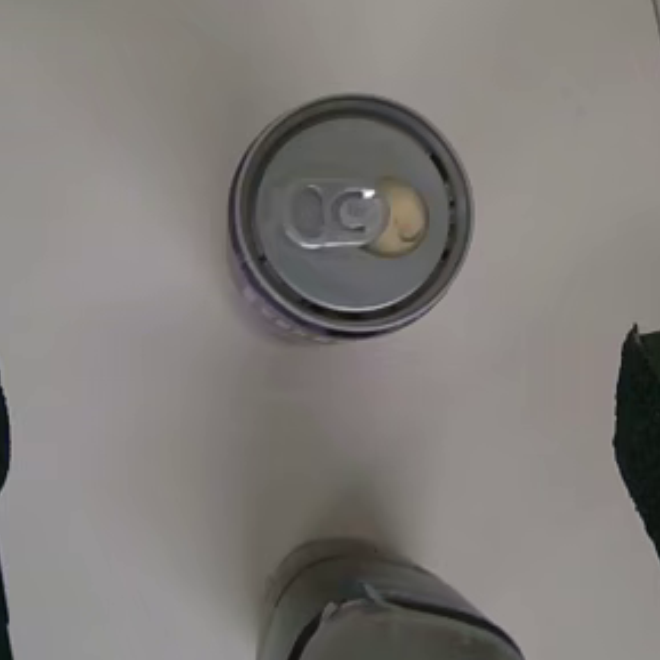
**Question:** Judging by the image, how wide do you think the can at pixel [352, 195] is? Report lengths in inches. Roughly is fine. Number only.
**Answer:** 2

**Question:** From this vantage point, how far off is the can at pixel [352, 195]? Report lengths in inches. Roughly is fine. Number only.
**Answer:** 8

